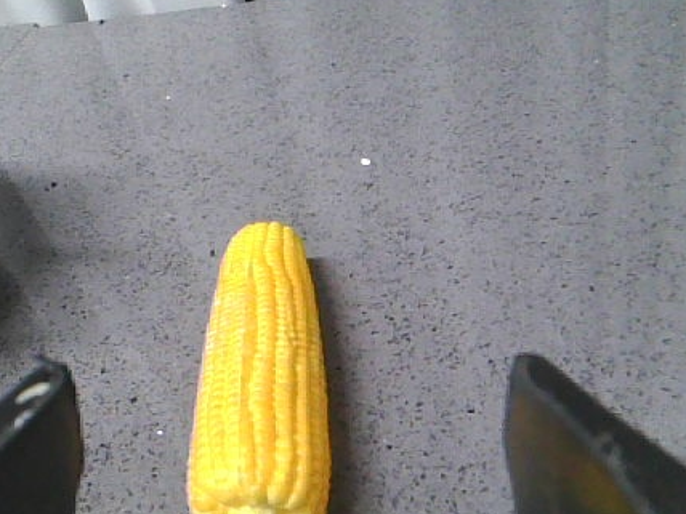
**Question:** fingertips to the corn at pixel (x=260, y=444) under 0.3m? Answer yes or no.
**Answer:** Yes.

